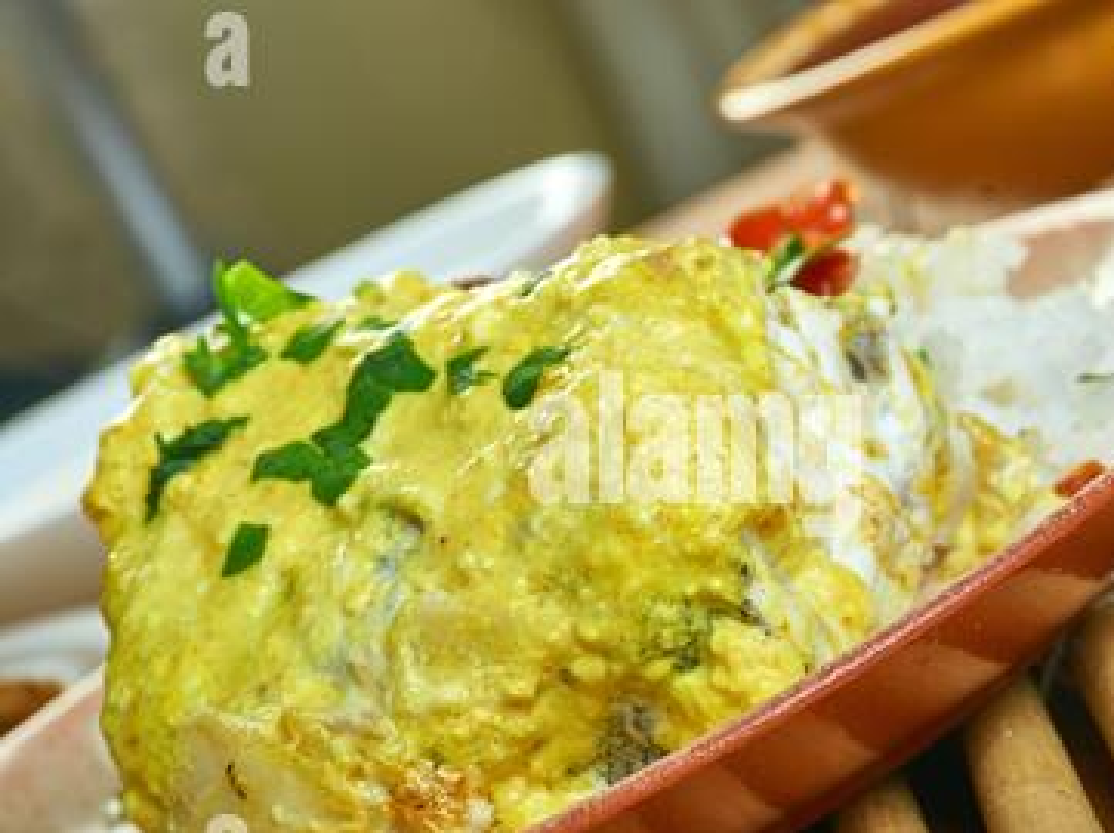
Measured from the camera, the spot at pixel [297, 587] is 33.4 cm away.
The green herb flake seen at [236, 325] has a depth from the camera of 37.2 cm.
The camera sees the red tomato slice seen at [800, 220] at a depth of 43.1 cm.
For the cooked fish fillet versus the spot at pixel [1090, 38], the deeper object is the spot at pixel [1090, 38].
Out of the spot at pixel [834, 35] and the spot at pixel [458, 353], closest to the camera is the spot at pixel [458, 353].
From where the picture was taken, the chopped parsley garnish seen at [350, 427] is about 34.3 cm away.
